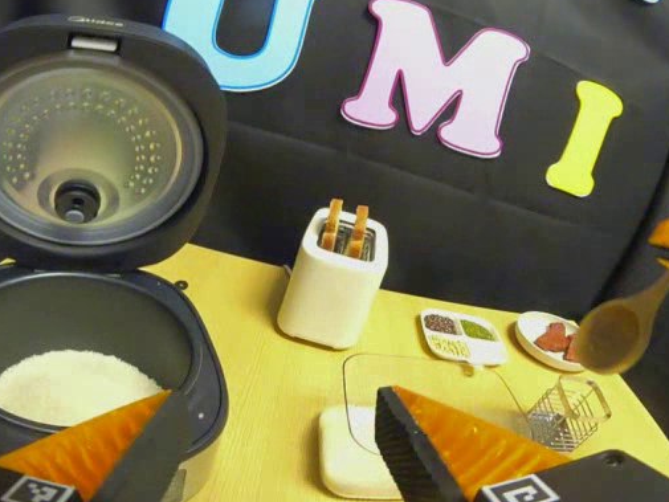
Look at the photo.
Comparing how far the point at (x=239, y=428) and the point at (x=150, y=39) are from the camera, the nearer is the point at (x=150, y=39).
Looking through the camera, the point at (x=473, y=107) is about 776mm away.
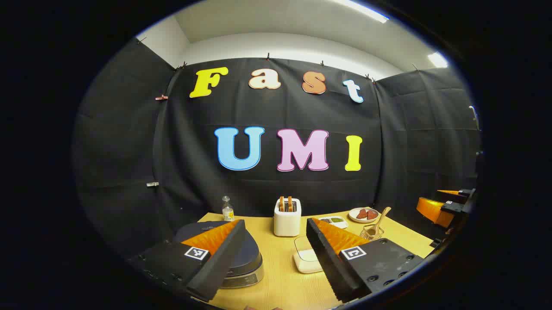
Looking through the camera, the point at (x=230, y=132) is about 856mm away.
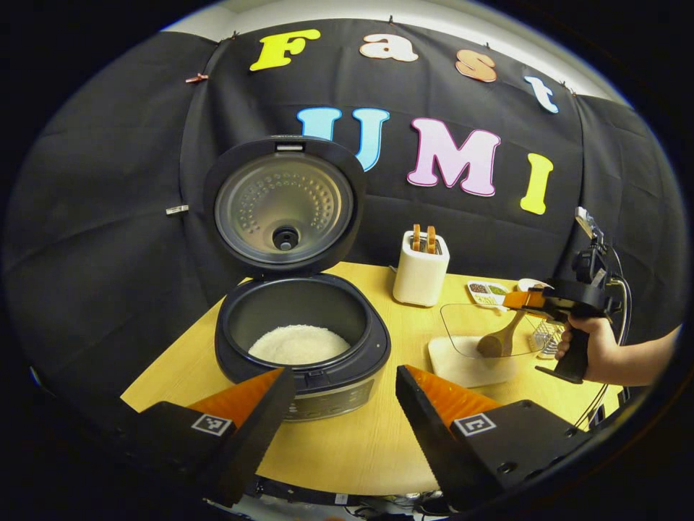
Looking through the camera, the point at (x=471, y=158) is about 678mm away.
